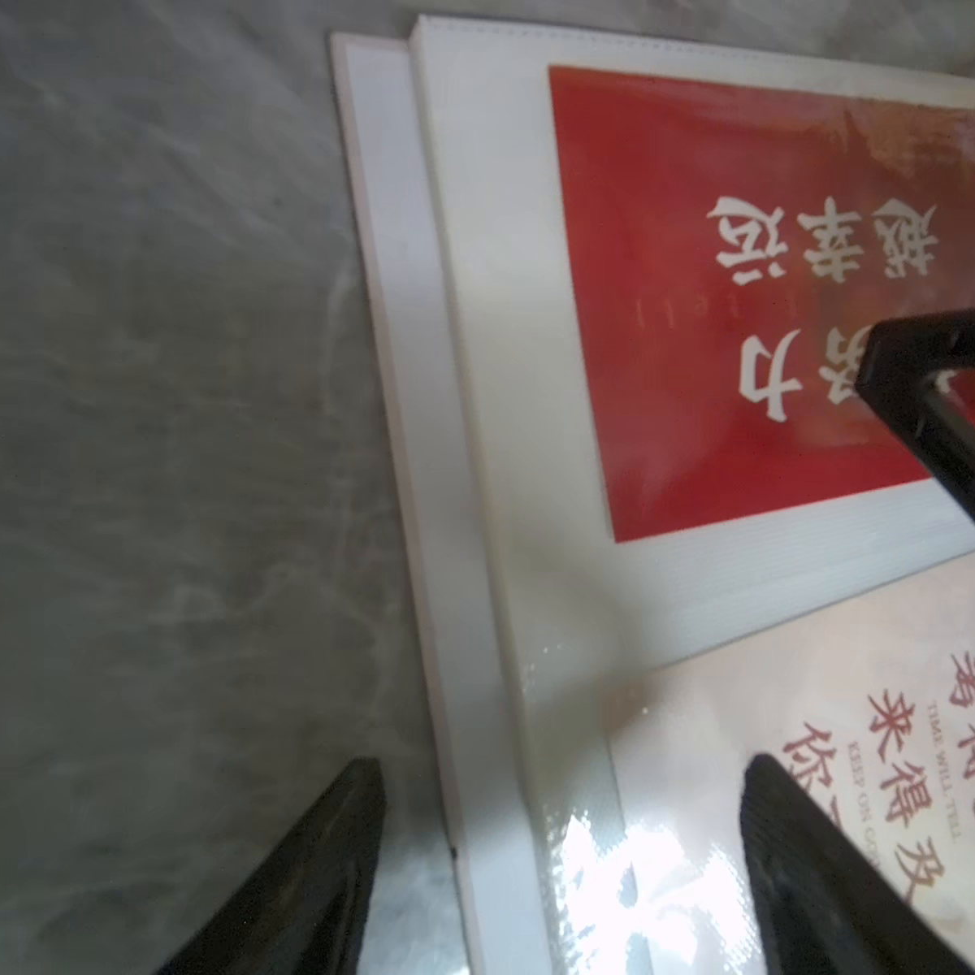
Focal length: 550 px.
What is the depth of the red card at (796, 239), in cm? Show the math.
Actual size ≈ 9.7 cm
Endpoints: (778, 90), (828, 498)
Size in pixels = √((828 - 778)² + (498 - 90)²) = 411 px
Depth = focal length · actual size / size in pixels = 550 · 9.7 / 411 = 13.0 cm
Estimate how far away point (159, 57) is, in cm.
9.9
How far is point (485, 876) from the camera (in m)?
0.106
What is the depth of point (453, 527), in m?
0.110
